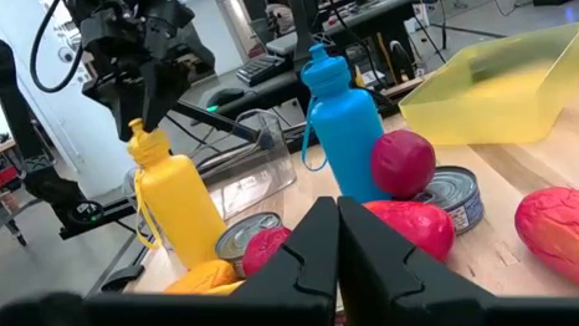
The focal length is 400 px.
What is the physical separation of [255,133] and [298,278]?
0.718 metres

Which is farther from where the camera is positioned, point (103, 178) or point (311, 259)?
point (103, 178)

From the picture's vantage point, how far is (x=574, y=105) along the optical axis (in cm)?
50.7

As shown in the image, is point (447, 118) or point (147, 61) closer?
point (147, 61)

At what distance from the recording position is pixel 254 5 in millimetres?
5019

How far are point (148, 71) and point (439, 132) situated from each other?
0.382m

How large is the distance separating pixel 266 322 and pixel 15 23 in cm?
497.0

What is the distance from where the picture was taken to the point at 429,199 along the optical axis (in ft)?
1.305

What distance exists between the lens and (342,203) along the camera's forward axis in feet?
0.333

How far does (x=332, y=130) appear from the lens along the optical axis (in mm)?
435

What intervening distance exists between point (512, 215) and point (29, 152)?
2.789 ft

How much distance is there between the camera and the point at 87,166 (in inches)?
172.82

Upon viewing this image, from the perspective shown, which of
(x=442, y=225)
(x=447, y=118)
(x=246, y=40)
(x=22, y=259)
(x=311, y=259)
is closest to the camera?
(x=311, y=259)

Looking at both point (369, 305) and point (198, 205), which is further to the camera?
point (198, 205)

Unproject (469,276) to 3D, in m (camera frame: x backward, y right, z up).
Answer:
(-0.330, 0.147, -0.093)

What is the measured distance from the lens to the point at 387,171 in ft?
1.319

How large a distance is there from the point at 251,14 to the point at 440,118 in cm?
491.3

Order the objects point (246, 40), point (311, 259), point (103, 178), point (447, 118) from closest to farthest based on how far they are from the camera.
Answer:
point (311, 259) < point (447, 118) < point (103, 178) < point (246, 40)

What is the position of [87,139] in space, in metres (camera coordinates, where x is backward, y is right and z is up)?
(-4.318, -2.145, 0.248)

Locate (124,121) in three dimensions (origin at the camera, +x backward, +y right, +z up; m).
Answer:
(-0.485, -0.197, 0.050)

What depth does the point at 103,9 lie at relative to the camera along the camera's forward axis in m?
0.459

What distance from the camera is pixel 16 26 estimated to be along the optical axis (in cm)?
397.6

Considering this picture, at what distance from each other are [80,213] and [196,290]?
0.587 metres
